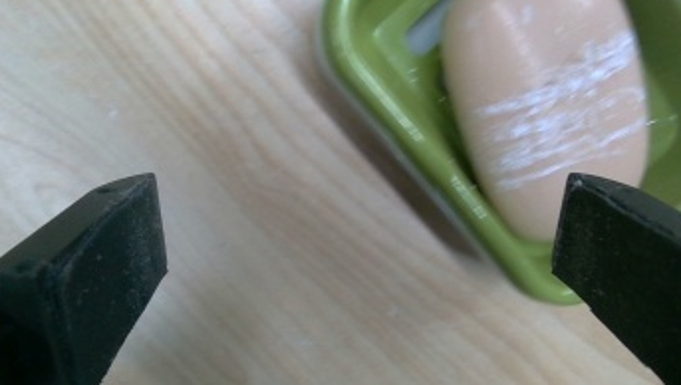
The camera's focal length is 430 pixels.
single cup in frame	no
distance from camera to pixel 624,233	74 mm
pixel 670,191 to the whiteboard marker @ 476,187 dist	not in frame
viewer distance to pixel 10,199	142 mm
